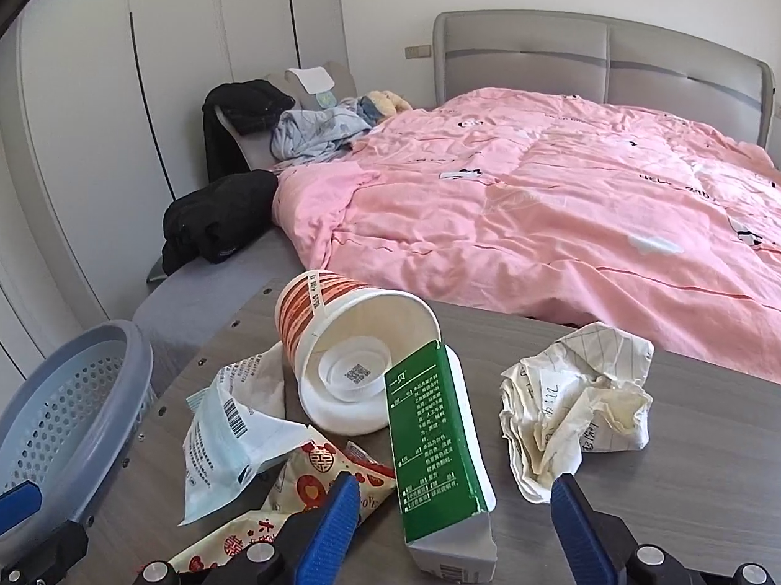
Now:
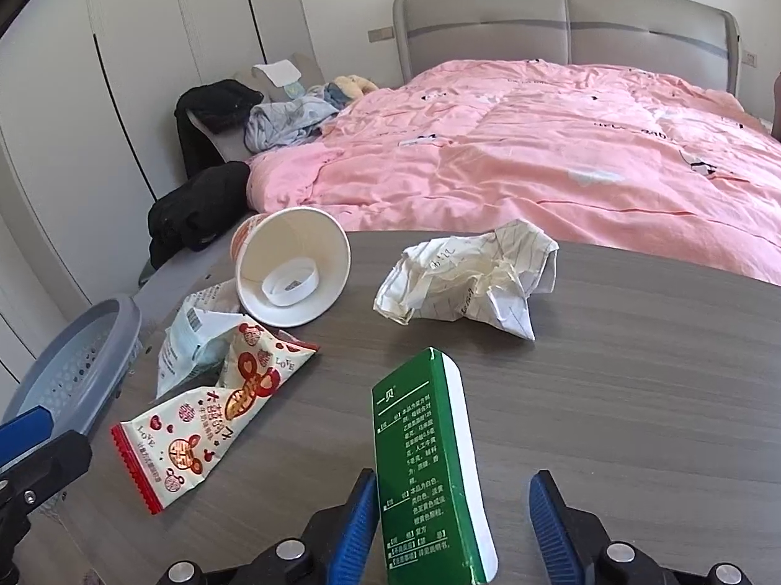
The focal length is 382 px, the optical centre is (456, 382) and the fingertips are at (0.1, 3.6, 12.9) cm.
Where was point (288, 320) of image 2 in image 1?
[355, 422]
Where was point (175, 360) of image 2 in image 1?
[210, 470]
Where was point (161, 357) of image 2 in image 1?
[189, 453]
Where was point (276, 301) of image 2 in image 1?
[338, 394]
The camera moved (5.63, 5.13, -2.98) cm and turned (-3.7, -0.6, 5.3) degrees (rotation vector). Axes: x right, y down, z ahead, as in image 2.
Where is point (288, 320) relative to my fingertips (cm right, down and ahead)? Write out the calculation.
Match in image 1: (355, 422)
Lens distortion: too large to triangulate
Depth by eye ≈ 21.3 cm
Right of the camera ≈ -10.2 cm
Down from the camera ≈ -3.8 cm
From the fingertips = (right, down, depth) − fingertips = (-10.2, -3.8, 21.3) − (0.1, 3.6, 12.9) = (-10.3, -7.4, 8.4) cm
Between the fingers? no
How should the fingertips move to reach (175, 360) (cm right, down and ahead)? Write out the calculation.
Match in image 1: (210, 470)
Lens distortion: too large to triangulate
Depth by eye ≈ 17.4 cm
Right of the camera ≈ -16.0 cm
Down from the camera ≈ -1.2 cm
From the fingertips = (right, down, depth) − fingertips = (-16.0, -1.2, 17.4) − (0.1, 3.6, 12.9) = (-16.1, -4.8, 4.5) cm
Between the fingers? no
